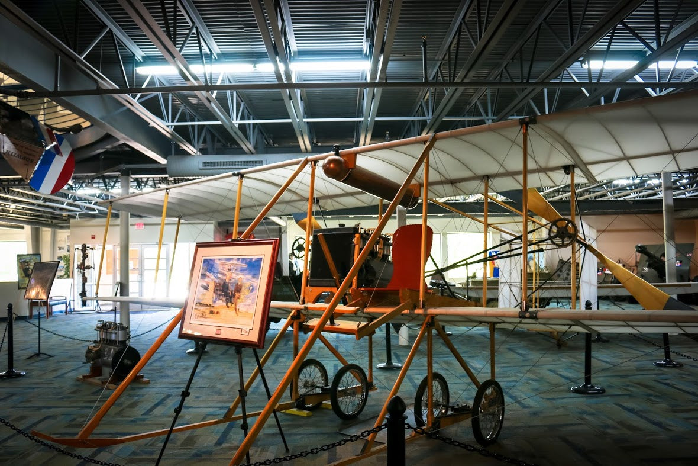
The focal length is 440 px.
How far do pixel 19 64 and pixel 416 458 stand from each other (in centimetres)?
679

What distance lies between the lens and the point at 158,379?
692 centimetres

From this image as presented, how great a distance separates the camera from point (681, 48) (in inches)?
270

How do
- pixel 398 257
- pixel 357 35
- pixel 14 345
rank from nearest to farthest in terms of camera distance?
pixel 398 257 < pixel 357 35 < pixel 14 345

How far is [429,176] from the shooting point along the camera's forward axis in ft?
18.5

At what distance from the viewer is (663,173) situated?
11.2 m

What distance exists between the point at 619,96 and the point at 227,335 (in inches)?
401

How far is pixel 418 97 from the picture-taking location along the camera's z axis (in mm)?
9227

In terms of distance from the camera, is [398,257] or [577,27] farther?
[577,27]

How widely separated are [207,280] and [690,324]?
356cm

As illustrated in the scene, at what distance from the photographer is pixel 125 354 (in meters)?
6.65

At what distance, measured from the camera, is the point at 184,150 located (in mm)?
11281

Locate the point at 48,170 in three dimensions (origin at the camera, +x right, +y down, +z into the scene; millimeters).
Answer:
(-4801, -1003, 7102)

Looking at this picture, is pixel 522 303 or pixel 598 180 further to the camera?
pixel 598 180

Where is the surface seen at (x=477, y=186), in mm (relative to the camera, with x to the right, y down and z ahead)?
(1715, -615, 5918)

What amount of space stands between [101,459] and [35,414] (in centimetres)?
195

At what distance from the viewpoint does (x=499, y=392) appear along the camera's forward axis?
14.9 feet

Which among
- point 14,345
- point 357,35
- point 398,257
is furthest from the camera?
point 14,345

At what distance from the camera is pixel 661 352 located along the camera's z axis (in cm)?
859

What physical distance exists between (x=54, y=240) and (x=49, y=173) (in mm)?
24482

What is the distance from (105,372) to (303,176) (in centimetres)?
443

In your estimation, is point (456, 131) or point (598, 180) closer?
point (456, 131)

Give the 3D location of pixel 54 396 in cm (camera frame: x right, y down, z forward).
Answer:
(-395, 219, 596)
